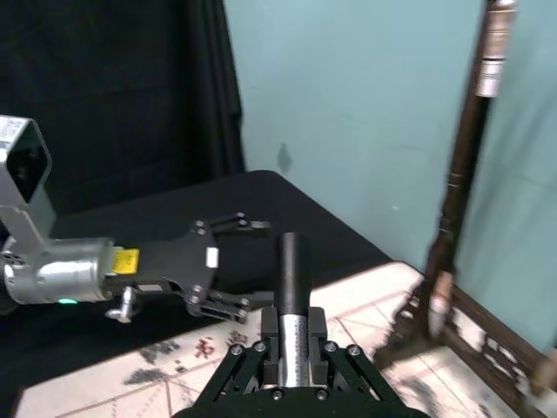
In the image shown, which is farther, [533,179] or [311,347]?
[533,179]

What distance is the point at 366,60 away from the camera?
450 millimetres

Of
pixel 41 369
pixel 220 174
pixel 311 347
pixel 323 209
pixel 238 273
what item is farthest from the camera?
pixel 220 174

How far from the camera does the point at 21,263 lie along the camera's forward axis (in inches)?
11.18

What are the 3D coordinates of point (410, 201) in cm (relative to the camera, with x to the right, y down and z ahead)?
(17.6, -1.0, 45.0)

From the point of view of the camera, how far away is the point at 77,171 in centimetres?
85.9

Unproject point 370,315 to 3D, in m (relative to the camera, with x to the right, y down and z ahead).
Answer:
(0.112, 0.127, 0.408)

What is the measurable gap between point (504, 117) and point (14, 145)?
1.266 feet

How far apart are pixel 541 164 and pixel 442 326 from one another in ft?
0.552

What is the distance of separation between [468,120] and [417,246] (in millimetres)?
282

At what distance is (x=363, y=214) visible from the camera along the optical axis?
0.552m

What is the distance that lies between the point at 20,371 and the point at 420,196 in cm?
50.9

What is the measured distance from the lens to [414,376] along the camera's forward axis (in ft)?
1.102

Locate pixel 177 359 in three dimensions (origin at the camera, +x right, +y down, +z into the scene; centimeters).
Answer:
(-10.9, 16.6, 37.6)

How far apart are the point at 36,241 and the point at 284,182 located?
54.6 cm

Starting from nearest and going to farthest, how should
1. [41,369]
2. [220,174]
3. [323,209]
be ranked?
1. [41,369]
2. [323,209]
3. [220,174]

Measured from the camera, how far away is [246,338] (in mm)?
393

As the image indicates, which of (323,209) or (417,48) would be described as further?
(323,209)

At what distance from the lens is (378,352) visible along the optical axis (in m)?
0.340

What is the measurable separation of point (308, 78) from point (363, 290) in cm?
36.3

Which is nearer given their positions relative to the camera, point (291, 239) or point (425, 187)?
point (291, 239)

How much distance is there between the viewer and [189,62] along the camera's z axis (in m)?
0.880

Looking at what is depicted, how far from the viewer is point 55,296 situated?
296 mm
